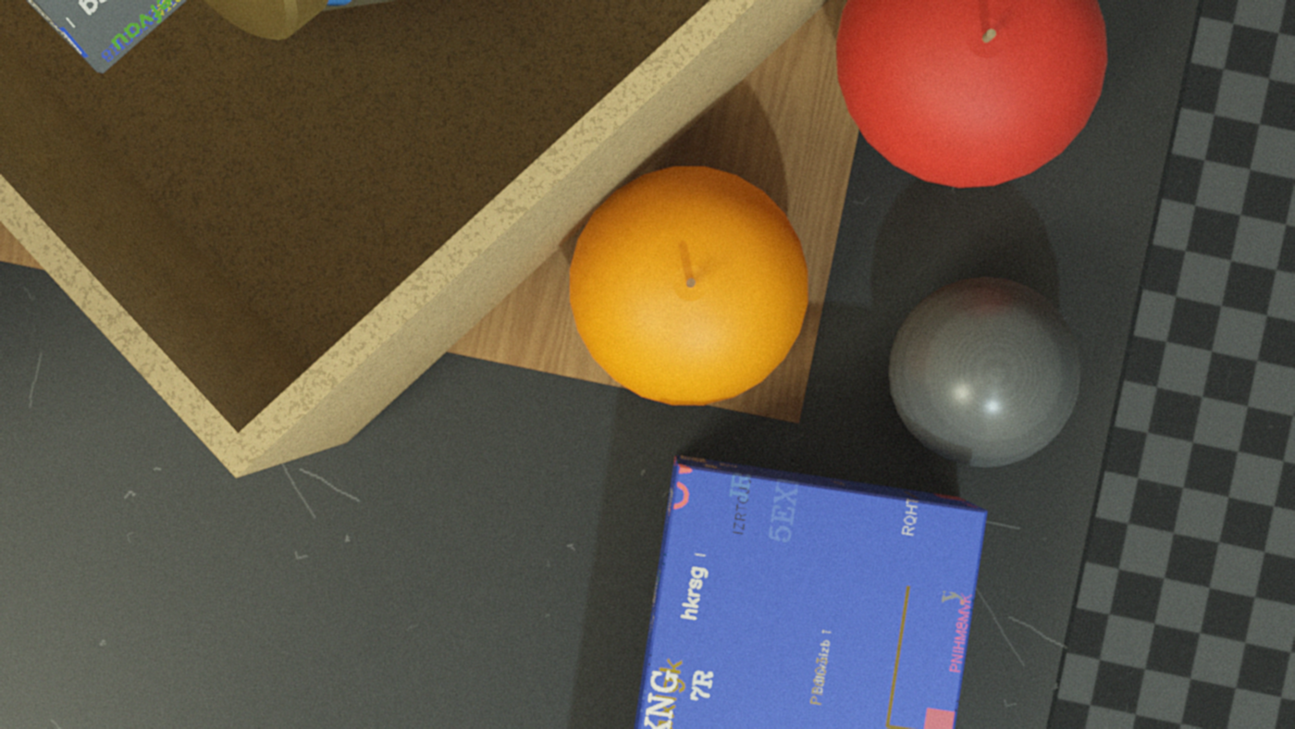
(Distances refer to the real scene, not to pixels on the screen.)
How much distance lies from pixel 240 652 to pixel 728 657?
6.41 inches

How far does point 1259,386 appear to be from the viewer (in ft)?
4.82

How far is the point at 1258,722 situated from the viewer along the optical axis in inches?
57.92

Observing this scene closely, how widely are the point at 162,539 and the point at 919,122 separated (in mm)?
267

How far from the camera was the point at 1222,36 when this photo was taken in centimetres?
146.8

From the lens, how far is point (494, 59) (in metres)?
0.81

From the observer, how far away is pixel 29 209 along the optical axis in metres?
0.59

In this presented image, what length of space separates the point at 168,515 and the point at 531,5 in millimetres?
193

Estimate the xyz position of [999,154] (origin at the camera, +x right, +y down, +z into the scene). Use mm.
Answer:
(101, -60, 755)

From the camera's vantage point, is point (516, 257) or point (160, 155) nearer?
point (516, 257)

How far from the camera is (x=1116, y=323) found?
0.82 m

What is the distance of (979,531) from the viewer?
751mm

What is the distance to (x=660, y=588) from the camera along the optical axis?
751 millimetres

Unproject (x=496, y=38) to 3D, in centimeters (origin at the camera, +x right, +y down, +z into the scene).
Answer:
(-4.7, -10.0, 81.1)

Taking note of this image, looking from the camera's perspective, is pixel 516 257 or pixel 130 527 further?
pixel 130 527

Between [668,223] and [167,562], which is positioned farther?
[167,562]

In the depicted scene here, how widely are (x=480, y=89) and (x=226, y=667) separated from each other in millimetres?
195

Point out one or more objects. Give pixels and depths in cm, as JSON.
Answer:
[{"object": "ball", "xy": [984, 372], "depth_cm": 76.0}]
